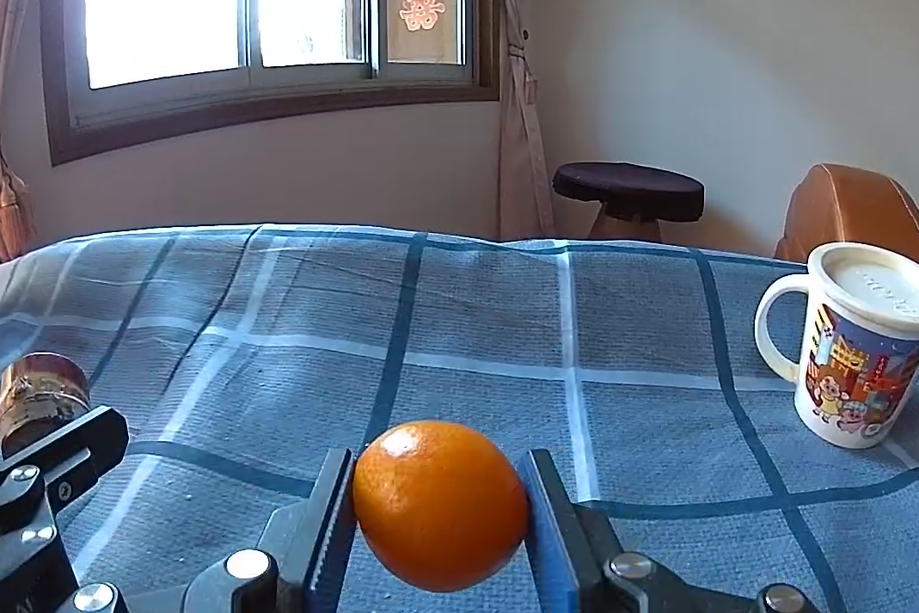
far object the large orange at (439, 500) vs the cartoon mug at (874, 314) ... cartoon mug
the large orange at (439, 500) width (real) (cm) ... 3.3
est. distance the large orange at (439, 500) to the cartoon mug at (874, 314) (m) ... 0.239
